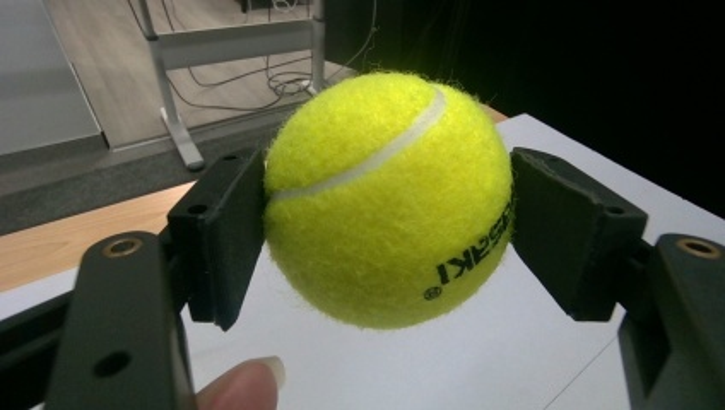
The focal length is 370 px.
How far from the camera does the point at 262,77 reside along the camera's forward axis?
227.5 centimetres

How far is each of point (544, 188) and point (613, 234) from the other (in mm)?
19

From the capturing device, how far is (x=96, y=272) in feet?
0.210

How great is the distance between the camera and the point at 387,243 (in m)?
0.069

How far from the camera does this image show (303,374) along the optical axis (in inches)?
10.41

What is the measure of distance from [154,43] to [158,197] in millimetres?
1368

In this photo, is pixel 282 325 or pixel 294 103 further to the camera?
pixel 294 103

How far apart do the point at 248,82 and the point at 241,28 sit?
1.969 feet

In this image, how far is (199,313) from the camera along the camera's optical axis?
0.079 m

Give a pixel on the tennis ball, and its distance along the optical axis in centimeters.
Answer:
(389, 199), 6.8 centimeters

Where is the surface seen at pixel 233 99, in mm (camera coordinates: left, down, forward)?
(704, -575, 2020)

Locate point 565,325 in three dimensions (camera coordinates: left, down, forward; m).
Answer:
(-0.175, 0.104, 0.319)

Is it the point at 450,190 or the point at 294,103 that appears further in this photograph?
the point at 294,103

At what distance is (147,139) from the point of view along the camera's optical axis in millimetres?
1667

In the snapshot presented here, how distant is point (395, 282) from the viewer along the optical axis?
2.80 inches

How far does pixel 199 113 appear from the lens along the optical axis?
1865 millimetres

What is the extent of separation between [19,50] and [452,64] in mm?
1591

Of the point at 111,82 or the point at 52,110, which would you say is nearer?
the point at 52,110
